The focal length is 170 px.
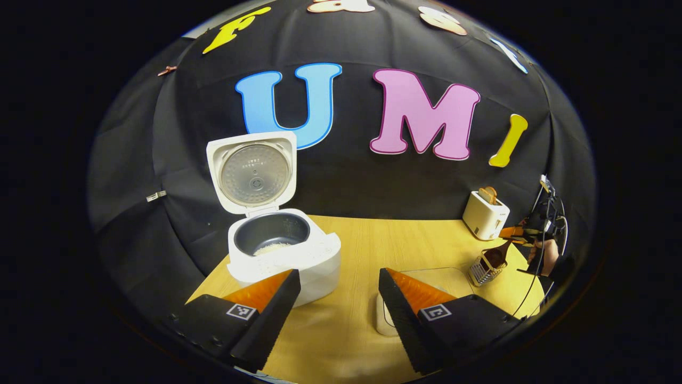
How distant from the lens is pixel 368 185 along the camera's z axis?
1.923ft

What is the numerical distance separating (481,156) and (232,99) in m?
0.893

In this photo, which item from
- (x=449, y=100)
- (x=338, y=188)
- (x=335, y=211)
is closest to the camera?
(x=449, y=100)

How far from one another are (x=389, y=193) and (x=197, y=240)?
2.936ft

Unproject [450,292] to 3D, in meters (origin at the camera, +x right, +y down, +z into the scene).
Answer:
(0.299, 0.296, 0.323)

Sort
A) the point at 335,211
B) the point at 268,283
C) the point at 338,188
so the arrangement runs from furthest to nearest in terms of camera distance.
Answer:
the point at 335,211, the point at 338,188, the point at 268,283

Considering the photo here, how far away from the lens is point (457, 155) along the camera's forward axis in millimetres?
468

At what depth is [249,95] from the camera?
0.382 m

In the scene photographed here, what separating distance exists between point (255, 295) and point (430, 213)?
73.0 cm

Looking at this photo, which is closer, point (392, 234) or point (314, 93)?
point (314, 93)

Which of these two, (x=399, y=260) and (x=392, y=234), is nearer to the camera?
(x=399, y=260)

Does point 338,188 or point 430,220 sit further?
point 430,220

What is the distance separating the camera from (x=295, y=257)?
269 mm

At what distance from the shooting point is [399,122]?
1.394 ft

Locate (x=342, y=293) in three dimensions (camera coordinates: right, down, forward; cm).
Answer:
(0.6, 27.5, 36.8)

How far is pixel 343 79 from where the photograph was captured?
0.360 metres

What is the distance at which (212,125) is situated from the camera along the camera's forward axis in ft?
1.423

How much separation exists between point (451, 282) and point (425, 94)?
61.5 cm

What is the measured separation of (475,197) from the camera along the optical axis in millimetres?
558

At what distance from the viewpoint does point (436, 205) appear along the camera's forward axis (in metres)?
0.628

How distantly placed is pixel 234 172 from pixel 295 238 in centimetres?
28.9

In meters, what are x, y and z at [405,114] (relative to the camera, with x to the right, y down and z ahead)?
(0.182, -0.263, 0.407)

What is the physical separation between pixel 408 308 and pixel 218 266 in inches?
22.51
